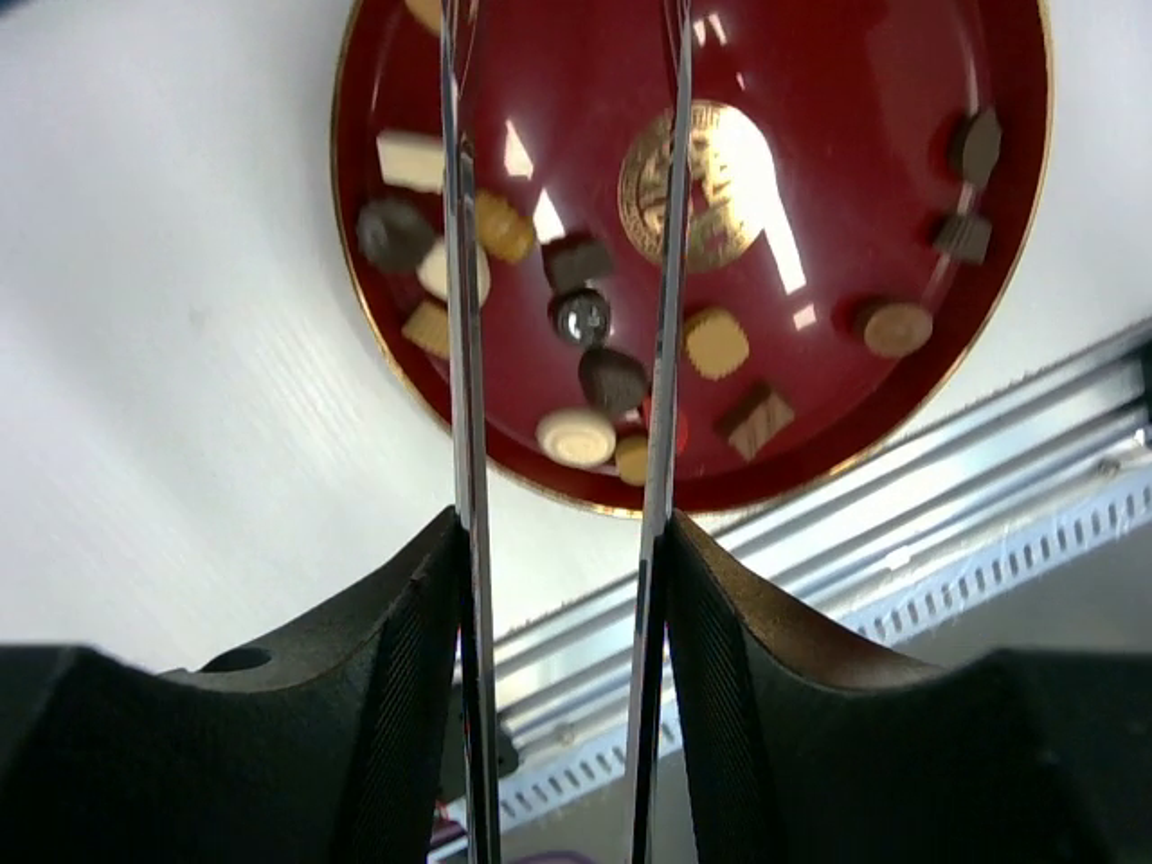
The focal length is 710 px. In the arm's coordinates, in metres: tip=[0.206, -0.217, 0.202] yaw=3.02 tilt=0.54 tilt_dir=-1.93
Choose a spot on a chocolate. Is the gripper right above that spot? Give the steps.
Chocolate: pixel (614, 378)
Spot straight below the gripper: (506, 335)
Offset right in the picture: about 0.048 m
Offset up in the picture: about -0.018 m
Picture right, in the arm's axes = (cos(yaw), sin(yaw)) = (cos(3.02), sin(3.02)) = (-0.993, 0.121)
Picture up, in the arm's axes = (-sin(yaw), cos(yaw)) = (-0.121, -0.993)
Move = offset right * picture right + offset up * picture up = 0.048 * (-0.993, 0.121) + (-0.018) * (-0.121, -0.993) = (-0.045, 0.024) m
Goal = tip + move = (0.206, -0.217) + (-0.045, 0.024) = (0.161, -0.193) m
Distance to move = sqrt((-0.045)^2 + 0.024^2) = 0.051 m
Lined up (within 0.02 m)? 0.051 >= 0.02, so no
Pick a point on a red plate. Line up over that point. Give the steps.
Red plate: pixel (830, 112)
Spot straight below the gripper: (506, 335)
Offset right in the picture: about 0.142 m
Offset up in the picture: about 0.096 m
Picture right, in the arm's axes = (cos(yaw), sin(yaw)) = (cos(3.02), sin(3.02)) = (-0.993, 0.121)
Picture up, in the arm's axes = (-sin(yaw), cos(yaw)) = (-0.121, -0.993)
Move = offset right * picture right + offset up * picture up = 0.142 * (-0.993, 0.121) + 0.096 * (-0.121, -0.993) = (-0.153, -0.078) m
Goal = tip + move = (0.206, -0.217) + (-0.153, -0.078) = (0.053, -0.295) m
Distance to move = sqrt((-0.153)^2 + (-0.078)^2) = 0.172 m
Already lined up (within 0.02 m)? 0.172 >= 0.02, so no
